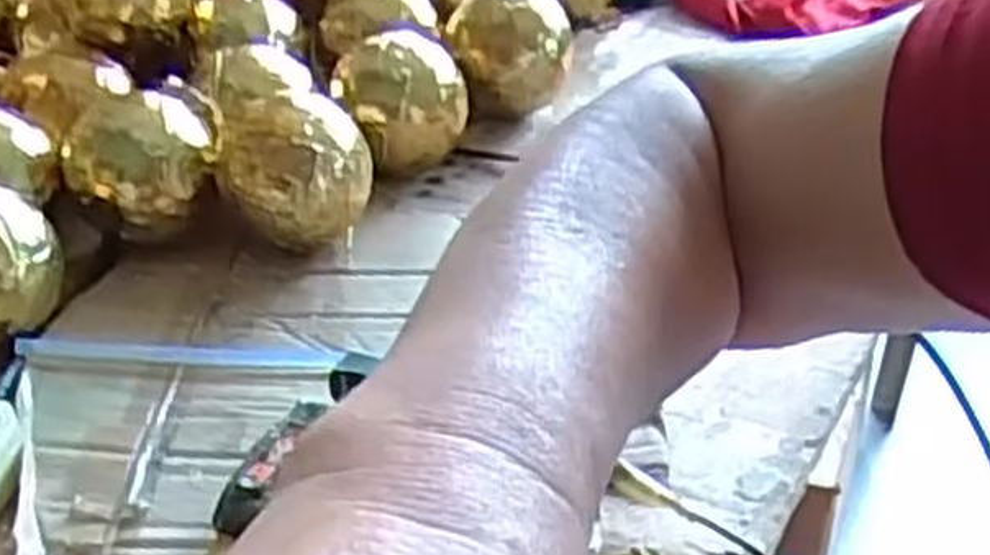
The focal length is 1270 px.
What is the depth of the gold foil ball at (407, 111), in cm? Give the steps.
Endpoints: (368, 36), (444, 160)
Actual size: about 8.2 cm
Size in pixels = sqrt((444 - 368)^2 + (160 - 36)^2) = 145 px
Distance from the camera = focal length * actual size / size in pixels = 1270 * 8.2 / 145 = 71.8 cm
